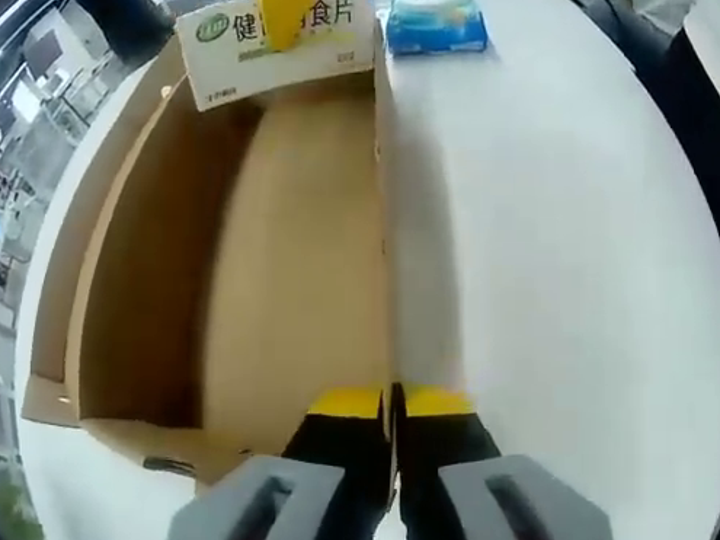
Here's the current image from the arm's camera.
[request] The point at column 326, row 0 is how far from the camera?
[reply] It's 12.2 cm away.
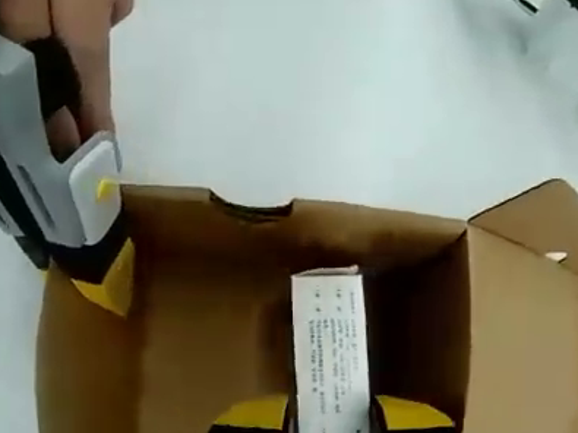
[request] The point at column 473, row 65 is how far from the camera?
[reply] It's 28.3 cm away.
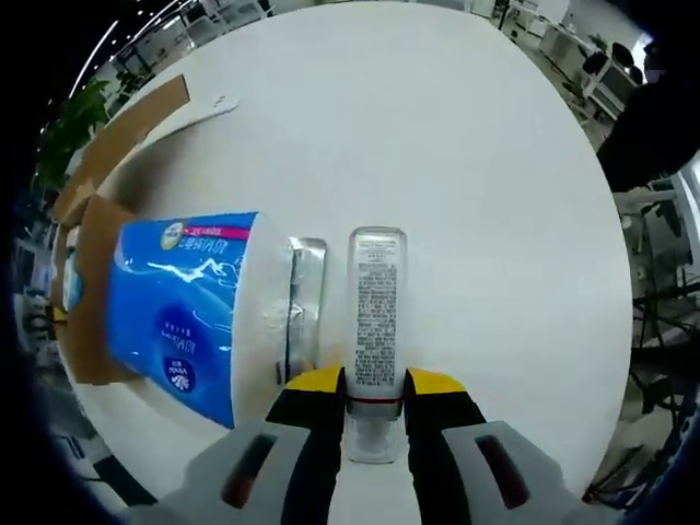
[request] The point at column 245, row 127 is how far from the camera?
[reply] It's 17.1 cm away.
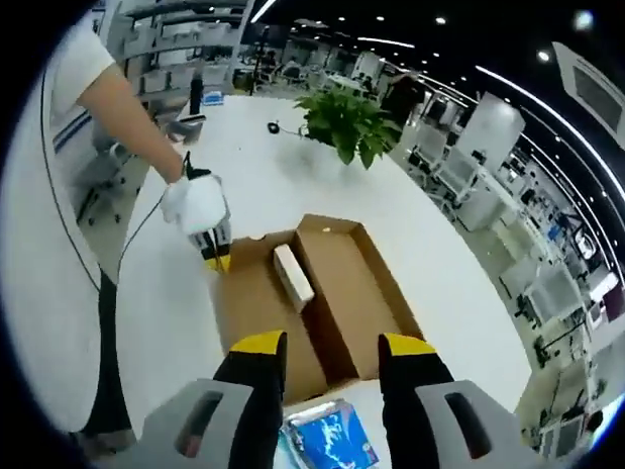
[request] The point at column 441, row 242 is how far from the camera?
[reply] It's 71.8 cm away.
